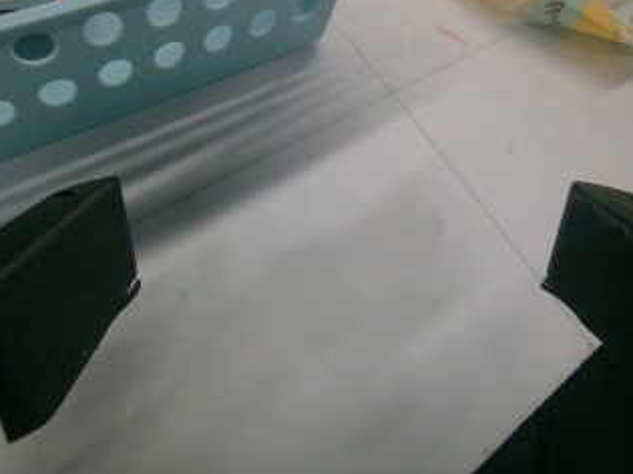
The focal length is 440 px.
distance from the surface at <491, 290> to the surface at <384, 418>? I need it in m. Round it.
0.05
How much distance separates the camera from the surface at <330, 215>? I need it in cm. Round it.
14
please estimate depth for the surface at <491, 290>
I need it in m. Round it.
0.14
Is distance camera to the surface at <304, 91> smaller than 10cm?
no
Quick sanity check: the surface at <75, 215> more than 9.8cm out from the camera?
no
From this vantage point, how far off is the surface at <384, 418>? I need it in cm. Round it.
12
